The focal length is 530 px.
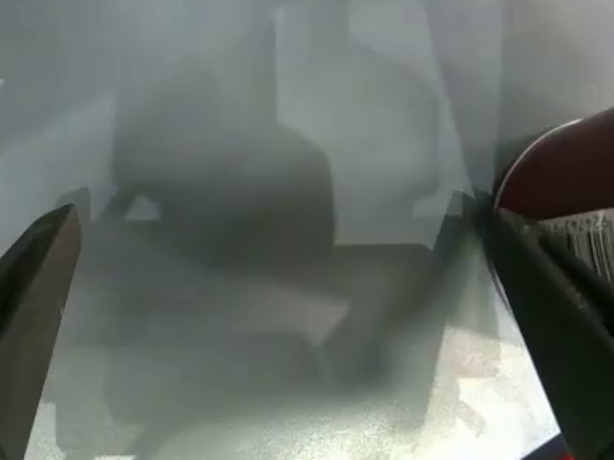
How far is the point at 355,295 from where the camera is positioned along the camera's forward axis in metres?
0.144

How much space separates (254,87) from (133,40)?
0.036 m

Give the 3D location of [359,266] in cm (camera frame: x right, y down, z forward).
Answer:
(1.4, 1.0, 14.6)

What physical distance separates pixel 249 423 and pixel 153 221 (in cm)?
5.9

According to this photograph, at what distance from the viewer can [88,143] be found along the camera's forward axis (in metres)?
0.139

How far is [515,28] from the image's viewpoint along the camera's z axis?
0.161 metres

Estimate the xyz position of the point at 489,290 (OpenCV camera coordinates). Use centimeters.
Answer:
(4.9, 1.7, 15.0)

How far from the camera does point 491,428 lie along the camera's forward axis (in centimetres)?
14.5

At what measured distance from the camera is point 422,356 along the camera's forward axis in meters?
0.145

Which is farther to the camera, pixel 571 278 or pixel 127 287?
pixel 127 287

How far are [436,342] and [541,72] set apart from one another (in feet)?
0.271

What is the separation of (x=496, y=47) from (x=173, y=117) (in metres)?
0.094

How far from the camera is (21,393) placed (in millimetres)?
89

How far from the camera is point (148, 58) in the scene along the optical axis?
144mm

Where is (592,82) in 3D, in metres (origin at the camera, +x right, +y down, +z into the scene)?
(0.081, -0.042, 0.163)

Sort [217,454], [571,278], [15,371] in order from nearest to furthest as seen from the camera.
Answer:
[15,371] → [571,278] → [217,454]

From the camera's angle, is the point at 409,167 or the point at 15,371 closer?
the point at 15,371

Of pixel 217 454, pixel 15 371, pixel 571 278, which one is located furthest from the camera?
pixel 217 454

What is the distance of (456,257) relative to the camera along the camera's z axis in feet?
0.492

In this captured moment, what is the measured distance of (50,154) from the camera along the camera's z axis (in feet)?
0.448

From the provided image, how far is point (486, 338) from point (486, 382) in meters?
0.011

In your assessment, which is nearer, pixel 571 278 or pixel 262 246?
pixel 571 278

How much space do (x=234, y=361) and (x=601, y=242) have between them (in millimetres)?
87
